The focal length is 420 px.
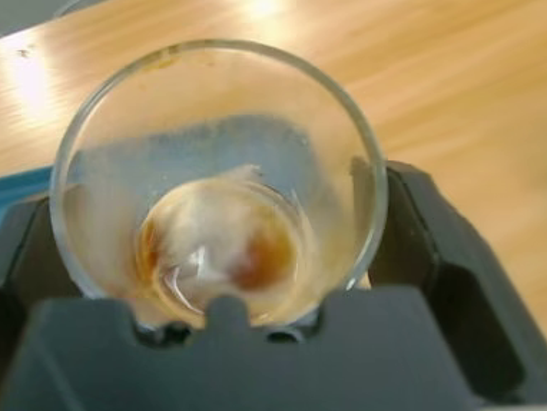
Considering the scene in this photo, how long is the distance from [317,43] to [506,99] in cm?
13.2

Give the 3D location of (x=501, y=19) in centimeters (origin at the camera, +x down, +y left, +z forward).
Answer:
(-13.5, -16.4, 33.5)

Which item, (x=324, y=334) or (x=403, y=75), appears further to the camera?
(x=403, y=75)

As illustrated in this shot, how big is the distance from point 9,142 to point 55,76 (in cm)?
6.1

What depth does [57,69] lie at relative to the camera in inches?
11.95

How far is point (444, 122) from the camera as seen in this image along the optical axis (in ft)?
0.98

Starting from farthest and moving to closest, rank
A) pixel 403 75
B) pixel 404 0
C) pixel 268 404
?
pixel 404 0 > pixel 403 75 > pixel 268 404

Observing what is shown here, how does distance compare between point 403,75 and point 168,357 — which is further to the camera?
point 403,75

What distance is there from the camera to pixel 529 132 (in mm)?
299

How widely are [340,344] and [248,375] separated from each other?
1.2 cm

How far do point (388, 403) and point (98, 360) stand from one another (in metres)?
0.03

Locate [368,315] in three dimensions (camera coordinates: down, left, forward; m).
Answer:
(0.014, -0.012, 0.057)

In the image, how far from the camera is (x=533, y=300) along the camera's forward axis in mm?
256

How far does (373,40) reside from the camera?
0.32 meters

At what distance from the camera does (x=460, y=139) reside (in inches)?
11.60

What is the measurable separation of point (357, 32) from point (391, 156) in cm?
10.5

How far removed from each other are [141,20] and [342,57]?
15.7 cm

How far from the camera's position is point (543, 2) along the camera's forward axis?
343mm

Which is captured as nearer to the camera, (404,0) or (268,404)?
(268,404)

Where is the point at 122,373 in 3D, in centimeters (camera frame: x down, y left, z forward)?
(2.0, 1.8, 4.8)

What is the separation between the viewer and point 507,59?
321 millimetres

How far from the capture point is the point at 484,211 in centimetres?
27.6

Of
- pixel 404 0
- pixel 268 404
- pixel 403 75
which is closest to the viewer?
pixel 268 404
